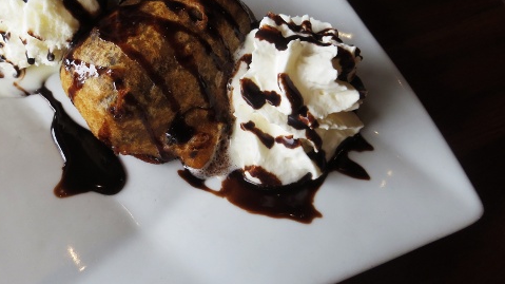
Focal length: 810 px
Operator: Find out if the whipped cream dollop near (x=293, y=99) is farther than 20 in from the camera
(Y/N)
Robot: N
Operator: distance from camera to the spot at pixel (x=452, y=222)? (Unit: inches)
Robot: approximately 13.7 in
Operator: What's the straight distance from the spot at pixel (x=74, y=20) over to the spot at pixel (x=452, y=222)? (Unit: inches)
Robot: approximately 7.5 in
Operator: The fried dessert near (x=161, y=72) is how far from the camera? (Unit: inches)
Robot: approximately 13.9 in
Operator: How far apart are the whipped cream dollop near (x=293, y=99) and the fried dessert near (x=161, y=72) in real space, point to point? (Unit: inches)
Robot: approximately 2.3 in
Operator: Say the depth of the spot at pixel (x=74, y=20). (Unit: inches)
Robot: approximately 14.6 in
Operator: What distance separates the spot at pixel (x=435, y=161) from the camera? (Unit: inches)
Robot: approximately 14.4 in
